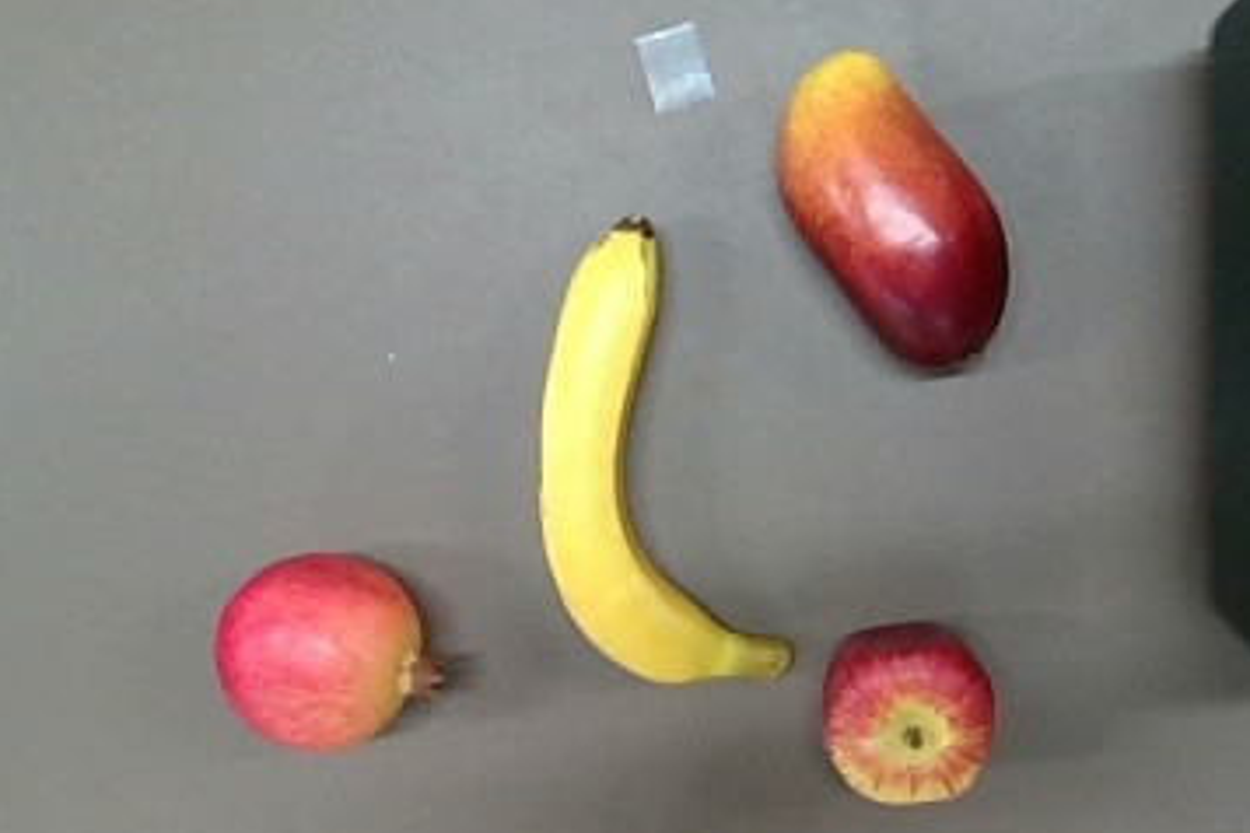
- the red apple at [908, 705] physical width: 6.3 centimeters.
